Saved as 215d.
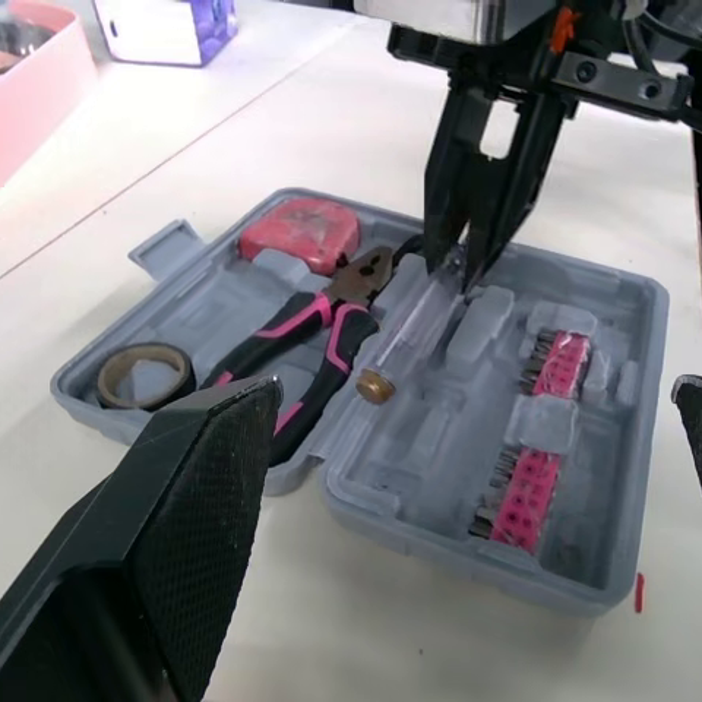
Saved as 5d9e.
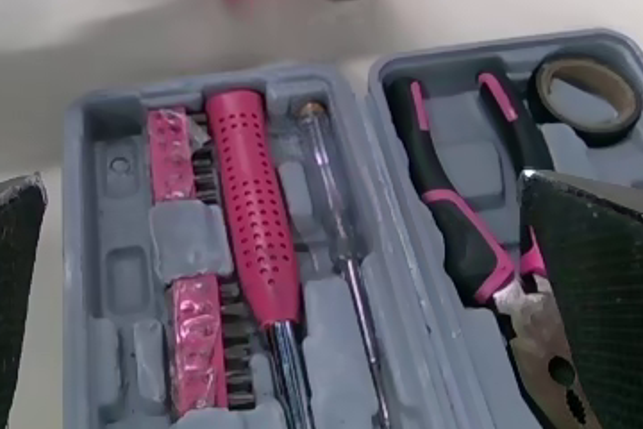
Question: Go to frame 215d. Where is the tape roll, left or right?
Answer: left

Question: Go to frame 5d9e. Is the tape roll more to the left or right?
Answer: right

